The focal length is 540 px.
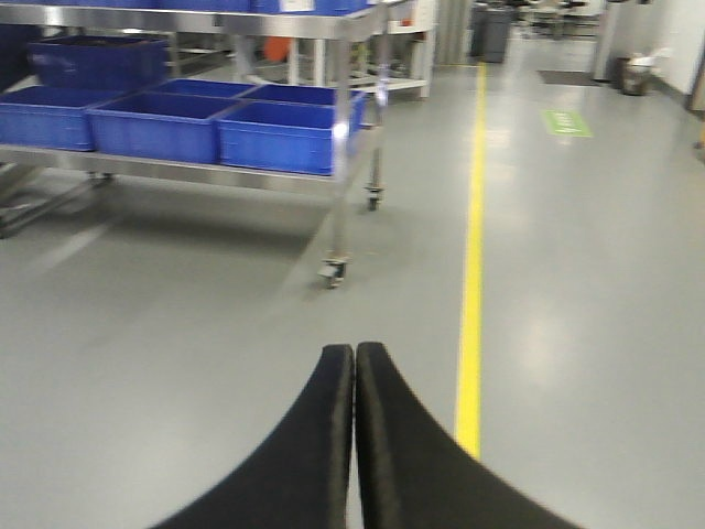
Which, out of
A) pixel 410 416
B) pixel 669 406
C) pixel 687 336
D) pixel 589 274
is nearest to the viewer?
pixel 410 416

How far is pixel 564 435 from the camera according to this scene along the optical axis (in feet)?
4.496

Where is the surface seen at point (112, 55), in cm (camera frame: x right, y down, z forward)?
(-99.9, -80.1, 230.3)

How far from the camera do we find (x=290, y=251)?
7.300 ft

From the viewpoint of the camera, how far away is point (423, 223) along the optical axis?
2503mm

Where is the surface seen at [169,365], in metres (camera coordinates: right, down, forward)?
(-0.528, 0.345, 1.586)

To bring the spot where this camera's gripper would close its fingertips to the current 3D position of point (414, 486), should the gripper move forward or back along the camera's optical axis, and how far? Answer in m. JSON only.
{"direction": "back", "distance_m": 0.054}

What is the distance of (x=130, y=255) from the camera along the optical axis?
2.168m

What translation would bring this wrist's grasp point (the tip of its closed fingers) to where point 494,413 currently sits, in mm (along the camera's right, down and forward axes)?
(335, 364, 1168)

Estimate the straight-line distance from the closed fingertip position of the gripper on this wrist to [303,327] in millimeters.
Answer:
1455

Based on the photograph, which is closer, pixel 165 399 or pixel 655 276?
pixel 165 399

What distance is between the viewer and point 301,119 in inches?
85.08

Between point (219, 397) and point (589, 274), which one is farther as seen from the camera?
point (589, 274)

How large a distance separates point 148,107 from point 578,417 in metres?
1.978

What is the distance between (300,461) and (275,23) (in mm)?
1708

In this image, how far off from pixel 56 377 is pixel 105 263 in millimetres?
661

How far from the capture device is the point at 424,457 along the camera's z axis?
2.91 inches

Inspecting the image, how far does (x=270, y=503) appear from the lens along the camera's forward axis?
0.063 meters

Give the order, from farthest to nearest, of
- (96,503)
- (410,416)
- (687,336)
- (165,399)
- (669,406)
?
(687,336), (669,406), (165,399), (96,503), (410,416)

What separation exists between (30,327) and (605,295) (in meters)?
1.942

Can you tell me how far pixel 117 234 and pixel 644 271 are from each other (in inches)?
84.66

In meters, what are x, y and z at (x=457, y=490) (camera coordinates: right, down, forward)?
(0.013, 0.029, 0.066)

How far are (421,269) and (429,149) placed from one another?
5.634 feet

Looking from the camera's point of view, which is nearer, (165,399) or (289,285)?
(165,399)

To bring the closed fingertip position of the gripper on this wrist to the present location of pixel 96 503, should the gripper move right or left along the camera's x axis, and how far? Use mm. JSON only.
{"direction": "left", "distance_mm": 543}

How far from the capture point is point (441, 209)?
2.650 m

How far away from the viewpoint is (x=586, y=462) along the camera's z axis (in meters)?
1.297
